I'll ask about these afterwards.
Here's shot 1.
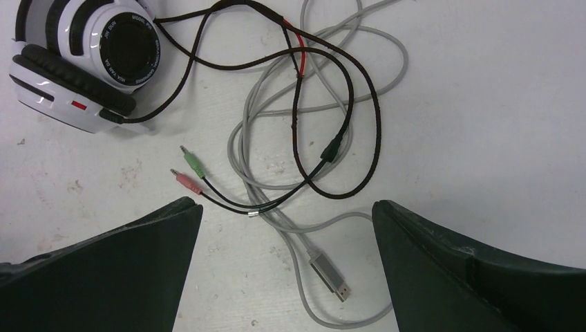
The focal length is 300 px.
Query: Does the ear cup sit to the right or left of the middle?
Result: Left
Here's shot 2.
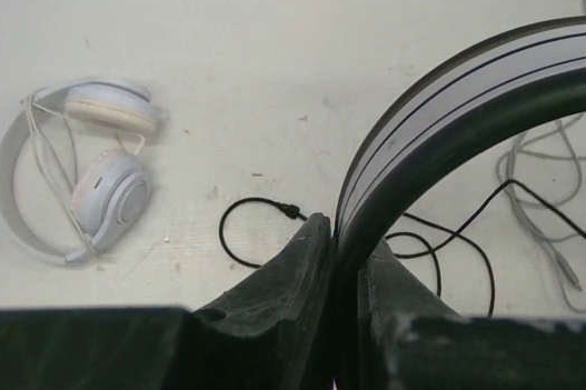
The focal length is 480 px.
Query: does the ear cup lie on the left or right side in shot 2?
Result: Left
